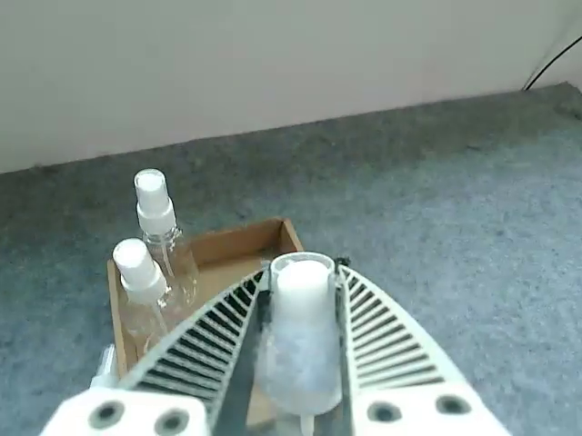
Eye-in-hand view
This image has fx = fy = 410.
I need to know which is nearer the camera, the surface at (230, 59) or the surface at (511, 34). Tell me briefly.
Answer: It looks like the surface at (230, 59) is nearer.
Estimate the camera's range to the surface at (254, 198). In centimeters, please. Tell me briefly.
Answer: It's 42.9 centimetres away.
farther from camera: the surface at (496, 308) or the surface at (188, 180)? Tell me briefly.
Answer: The surface at (188, 180) is further away.
For this photo, is the surface at (188, 250) or the surface at (165, 351) closer to the camera? Tell me briefly.
Answer: The surface at (165, 351) is nearer.
Measure the surface at (188, 250) to the surface at (188, 180), straight line. In centimeters, please. Tell me briefly.
Answer: That's roughly 14.9 centimetres.
Find the distance between the surface at (254, 198) and the surface at (511, 34). In centimeters, please. Tell me briefly.
Answer: Roughly 39.6 centimetres.
Estimate, in the real 3D scene, the distance from the surface at (230, 59) to the surface at (165, 351). In centimeters, please. Tell me briefly.
Answer: Around 37.3 centimetres.
